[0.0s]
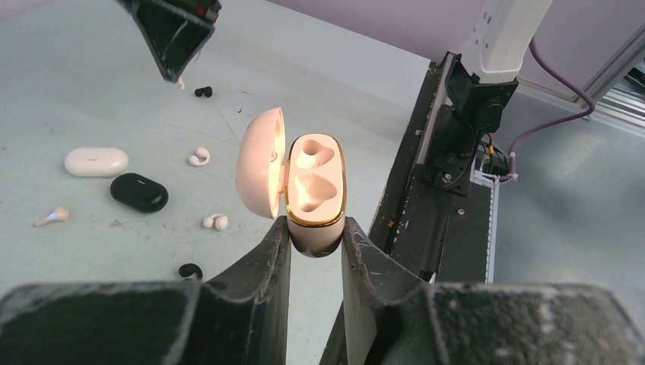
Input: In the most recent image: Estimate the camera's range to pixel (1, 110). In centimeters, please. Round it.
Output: around 44 centimeters
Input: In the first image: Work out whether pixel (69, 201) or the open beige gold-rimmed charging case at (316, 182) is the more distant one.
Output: pixel (69, 201)
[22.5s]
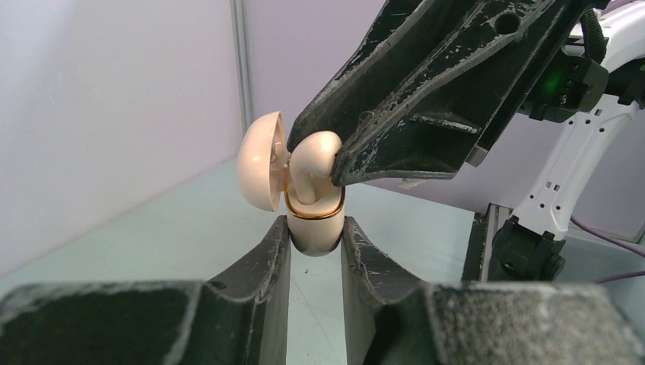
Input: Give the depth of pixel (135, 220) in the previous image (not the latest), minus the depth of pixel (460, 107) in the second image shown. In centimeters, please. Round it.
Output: 24 centimeters
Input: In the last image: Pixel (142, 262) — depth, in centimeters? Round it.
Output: around 60 centimeters
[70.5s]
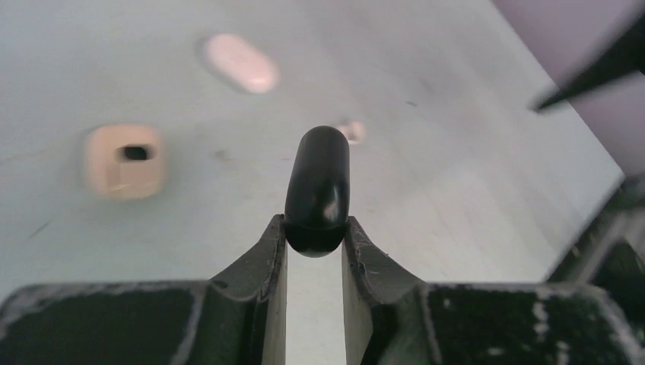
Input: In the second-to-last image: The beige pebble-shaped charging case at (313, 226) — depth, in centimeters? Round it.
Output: around 11 centimeters
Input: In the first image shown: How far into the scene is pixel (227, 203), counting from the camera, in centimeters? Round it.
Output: around 41 centimeters
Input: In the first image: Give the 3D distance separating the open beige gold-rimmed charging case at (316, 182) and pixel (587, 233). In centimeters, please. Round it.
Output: around 52 centimeters
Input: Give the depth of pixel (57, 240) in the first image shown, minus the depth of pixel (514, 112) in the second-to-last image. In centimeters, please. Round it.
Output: 19 centimeters
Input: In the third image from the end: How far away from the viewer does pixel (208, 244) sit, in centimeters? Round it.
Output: around 37 centimeters
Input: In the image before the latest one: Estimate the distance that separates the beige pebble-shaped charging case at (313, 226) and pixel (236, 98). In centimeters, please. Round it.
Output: around 94 centimeters
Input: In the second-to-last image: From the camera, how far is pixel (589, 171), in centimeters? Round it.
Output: around 42 centimeters
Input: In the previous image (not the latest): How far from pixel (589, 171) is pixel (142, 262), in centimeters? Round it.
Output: around 72 centimeters
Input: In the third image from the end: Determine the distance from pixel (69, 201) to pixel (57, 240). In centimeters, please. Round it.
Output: around 5 centimeters
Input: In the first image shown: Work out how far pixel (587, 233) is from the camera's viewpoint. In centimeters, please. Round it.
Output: around 47 centimeters
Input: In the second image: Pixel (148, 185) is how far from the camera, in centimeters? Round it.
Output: around 79 centimeters
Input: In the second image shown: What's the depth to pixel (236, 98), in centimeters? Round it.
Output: around 98 centimeters
